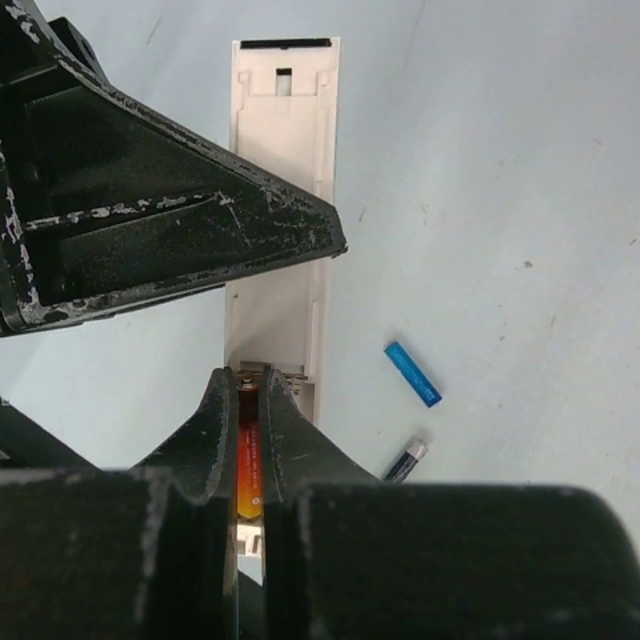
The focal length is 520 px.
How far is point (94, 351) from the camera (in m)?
0.38
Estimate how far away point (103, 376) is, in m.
0.38
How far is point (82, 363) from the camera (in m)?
0.38
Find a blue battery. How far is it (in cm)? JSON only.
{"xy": [396, 352], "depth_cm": 31.3}
